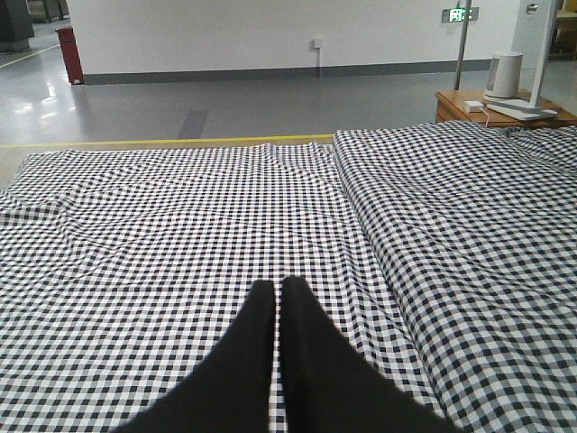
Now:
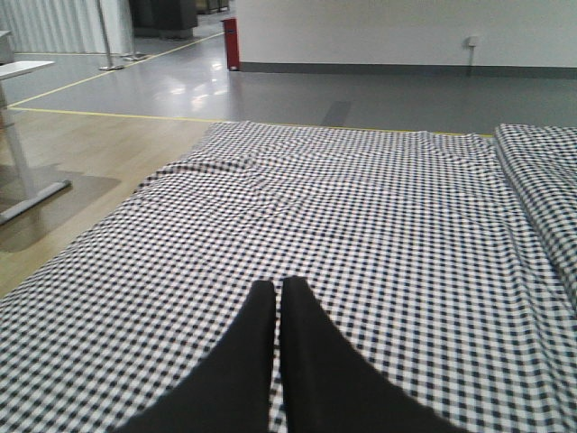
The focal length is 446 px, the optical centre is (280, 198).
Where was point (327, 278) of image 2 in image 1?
[148, 351]
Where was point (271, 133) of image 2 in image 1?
[100, 161]
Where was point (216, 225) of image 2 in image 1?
[10, 299]
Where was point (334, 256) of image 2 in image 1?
[160, 317]
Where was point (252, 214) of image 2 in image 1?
[61, 275]
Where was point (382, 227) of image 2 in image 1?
[219, 267]
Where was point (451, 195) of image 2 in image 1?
[292, 214]
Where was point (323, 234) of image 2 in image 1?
[148, 288]
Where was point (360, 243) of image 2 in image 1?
[192, 292]
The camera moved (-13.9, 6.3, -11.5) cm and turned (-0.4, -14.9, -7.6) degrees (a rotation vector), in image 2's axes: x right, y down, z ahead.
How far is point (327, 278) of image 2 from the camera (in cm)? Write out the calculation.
Same point in image 1: (148, 351)
Lens distortion: small
With the camera's turn undone = (148, 351) rotated by (0.4, 14.9, 7.6) degrees = (250, 330)
Shift in x = 250 - 327 = -77 px
Pixels from centre = 250 - 280 = -30 px
Depth = (focal length · move right - pixels from centre · move ahead) / shift = (446 · (-13.9) - (-30) · (-11.5)) / (-77) = (-6199.4 - 345) / (-77) = -6544.4 / (-77) = 85.0 cm
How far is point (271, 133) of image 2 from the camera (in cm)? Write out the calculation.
Same point in image 1: (100, 161)
Lens distortion: small
With the camera's turn undone = (100, 161) rotated by (0.4, 14.9, 7.6) degrees = (230, 146)
Shift in x = 230 - 271 = -41 px
Pixels from centre = 230 - 280 = -50 px
Depth = (focal length · move right - pixels from centre · move ahead) / shift = (446 · (-13.9) - (-50) · (-11.5)) / (-41) = (-6199.4 - 575) / (-41) = -6774.4 / (-41) = 165.2 cm
